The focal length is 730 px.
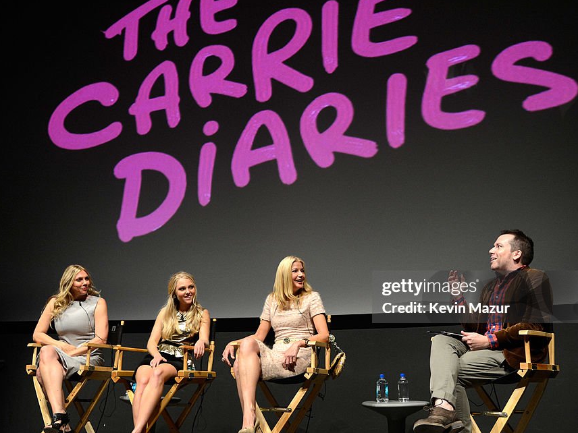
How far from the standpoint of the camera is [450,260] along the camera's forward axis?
4.20m

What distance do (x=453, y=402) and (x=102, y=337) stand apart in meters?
2.23

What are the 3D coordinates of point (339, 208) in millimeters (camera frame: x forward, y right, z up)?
(4611, 325, 49)

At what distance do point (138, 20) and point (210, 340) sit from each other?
9.08 ft

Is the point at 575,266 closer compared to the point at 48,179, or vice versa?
the point at 575,266

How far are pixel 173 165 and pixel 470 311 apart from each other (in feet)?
8.21

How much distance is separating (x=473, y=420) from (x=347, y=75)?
2423 mm

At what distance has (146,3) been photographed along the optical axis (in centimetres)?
570

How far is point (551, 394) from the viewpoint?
3.85 meters

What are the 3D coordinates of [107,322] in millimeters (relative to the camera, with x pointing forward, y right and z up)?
(4584, -1138, -663)

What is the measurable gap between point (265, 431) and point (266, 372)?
307 mm

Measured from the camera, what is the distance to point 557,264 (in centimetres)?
390

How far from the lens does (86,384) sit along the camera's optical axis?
5.32 meters

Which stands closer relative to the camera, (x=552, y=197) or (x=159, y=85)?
(x=552, y=197)

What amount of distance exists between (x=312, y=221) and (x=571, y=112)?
1689 mm

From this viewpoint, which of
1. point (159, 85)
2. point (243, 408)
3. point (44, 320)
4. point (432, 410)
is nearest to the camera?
point (432, 410)

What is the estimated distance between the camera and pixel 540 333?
3.22 metres

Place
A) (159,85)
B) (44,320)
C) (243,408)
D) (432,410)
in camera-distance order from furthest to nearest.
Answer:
(159,85)
(44,320)
(243,408)
(432,410)

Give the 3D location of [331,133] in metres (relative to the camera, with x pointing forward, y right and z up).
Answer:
(4.72, 0.28, 0.54)

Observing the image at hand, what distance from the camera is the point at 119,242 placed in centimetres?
530

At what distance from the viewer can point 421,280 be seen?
4248 millimetres

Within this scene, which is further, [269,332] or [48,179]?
[48,179]

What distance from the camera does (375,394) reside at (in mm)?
4305
